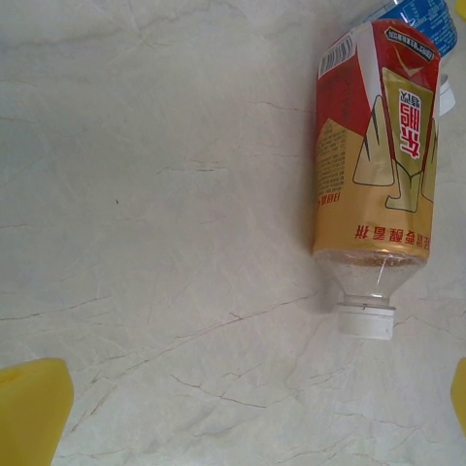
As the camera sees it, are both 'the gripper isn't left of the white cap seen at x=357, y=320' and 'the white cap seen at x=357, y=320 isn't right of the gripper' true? No
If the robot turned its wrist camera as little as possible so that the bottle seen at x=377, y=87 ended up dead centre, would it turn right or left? Right
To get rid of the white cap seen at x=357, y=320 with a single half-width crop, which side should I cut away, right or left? Right
